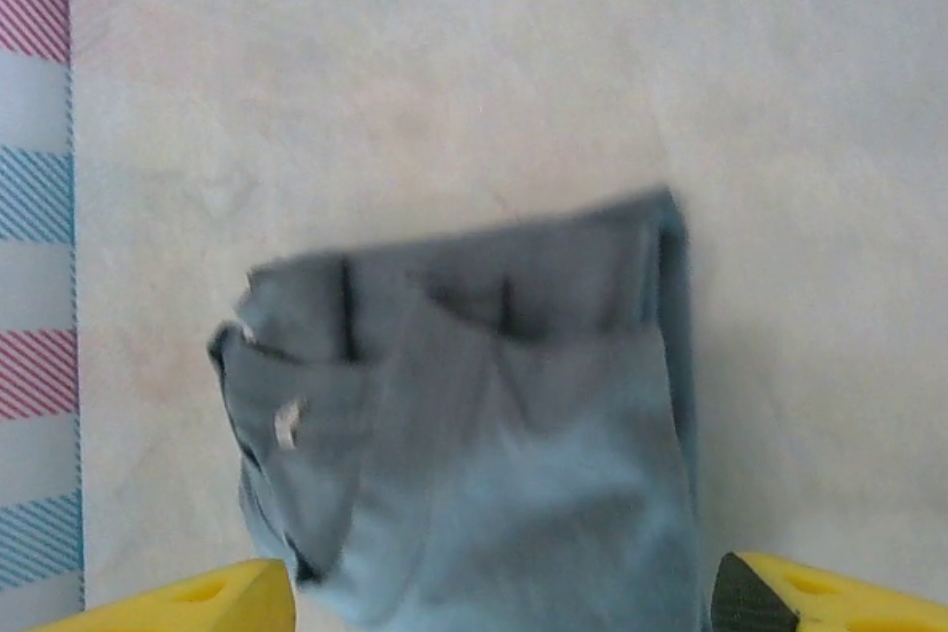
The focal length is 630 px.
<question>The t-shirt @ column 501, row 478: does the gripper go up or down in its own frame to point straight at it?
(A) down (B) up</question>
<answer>(A) down</answer>
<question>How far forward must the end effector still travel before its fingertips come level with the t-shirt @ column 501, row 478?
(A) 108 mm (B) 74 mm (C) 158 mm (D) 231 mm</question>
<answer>(B) 74 mm</answer>
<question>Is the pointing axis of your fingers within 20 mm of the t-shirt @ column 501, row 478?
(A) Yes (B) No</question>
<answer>(B) No</answer>
